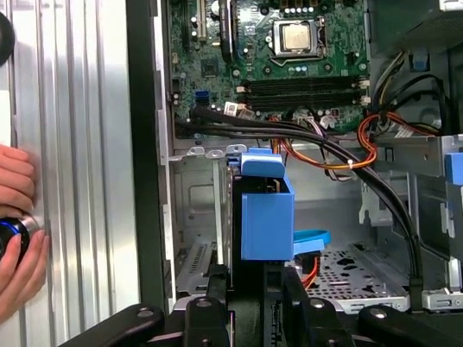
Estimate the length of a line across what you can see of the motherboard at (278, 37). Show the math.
Physical span ≈ 24.3 cm
Edges: (169, 41), (364, 34)
Apparent span = sqrt((364 - 169)^2 + (41 - 34)^2) = 195 px
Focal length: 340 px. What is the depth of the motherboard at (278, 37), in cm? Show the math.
Distance from the camera = focal length * physical span / apparent span = 340 * 24.3 / 195 = 42.4 cm
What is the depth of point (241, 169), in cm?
13.6
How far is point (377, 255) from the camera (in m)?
0.404
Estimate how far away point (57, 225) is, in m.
0.445
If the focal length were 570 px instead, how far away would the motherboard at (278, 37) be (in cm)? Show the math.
Distance from the camera = focal length * physical span / apparent span = 570 * 24.3 / 195 = 71.0 cm
